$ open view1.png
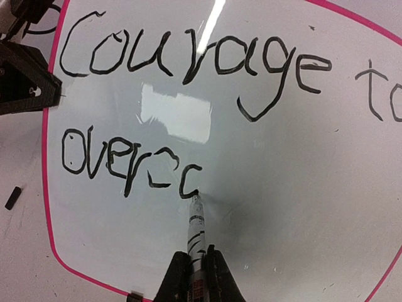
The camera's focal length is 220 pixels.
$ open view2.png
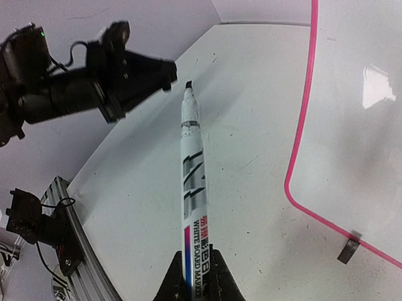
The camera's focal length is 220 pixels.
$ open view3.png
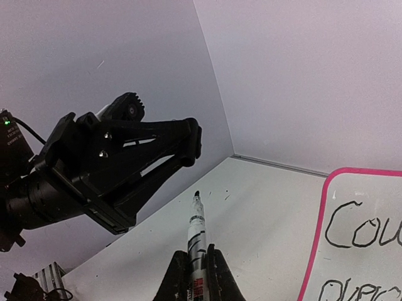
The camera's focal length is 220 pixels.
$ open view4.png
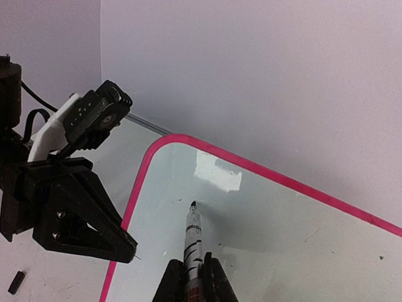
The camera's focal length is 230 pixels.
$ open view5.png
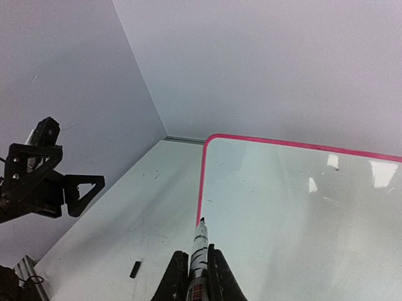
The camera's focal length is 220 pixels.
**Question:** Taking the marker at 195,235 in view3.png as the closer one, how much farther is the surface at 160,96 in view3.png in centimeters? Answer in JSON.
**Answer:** {"answer_cm": 52.3}

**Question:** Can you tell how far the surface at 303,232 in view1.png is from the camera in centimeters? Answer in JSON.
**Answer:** {"answer_cm": 13.9}

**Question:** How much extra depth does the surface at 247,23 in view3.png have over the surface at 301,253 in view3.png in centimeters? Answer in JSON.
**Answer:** {"answer_cm": 16.9}

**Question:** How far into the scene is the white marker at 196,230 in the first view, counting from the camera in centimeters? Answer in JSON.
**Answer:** {"answer_cm": 10.5}

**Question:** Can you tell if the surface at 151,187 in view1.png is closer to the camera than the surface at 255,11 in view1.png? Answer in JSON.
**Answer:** {"answer": false}

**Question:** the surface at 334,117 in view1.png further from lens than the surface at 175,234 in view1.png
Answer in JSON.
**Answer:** {"answer": false}

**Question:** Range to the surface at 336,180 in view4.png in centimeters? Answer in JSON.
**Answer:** {"answer_cm": 45.1}

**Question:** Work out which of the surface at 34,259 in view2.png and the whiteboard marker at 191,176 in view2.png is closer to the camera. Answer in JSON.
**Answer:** {"answer": "whiteboard marker at 191,176 in view2.png"}

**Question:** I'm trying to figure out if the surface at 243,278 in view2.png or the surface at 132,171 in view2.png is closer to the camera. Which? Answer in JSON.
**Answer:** {"answer": "surface at 243,278 in view2.png"}

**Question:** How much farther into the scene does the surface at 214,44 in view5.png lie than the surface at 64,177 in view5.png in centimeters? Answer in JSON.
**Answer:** {"answer_cm": 26.5}

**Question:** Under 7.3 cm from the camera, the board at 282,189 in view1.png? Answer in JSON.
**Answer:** {"answer": false}

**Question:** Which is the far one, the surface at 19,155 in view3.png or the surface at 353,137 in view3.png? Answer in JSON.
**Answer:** {"answer": "surface at 353,137 in view3.png"}

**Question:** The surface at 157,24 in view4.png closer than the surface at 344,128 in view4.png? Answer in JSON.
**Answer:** {"answer": false}

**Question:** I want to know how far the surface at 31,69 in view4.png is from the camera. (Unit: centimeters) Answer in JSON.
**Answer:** {"answer_cm": 44.4}

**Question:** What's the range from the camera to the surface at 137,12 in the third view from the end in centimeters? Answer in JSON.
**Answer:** {"answer_cm": 52.0}

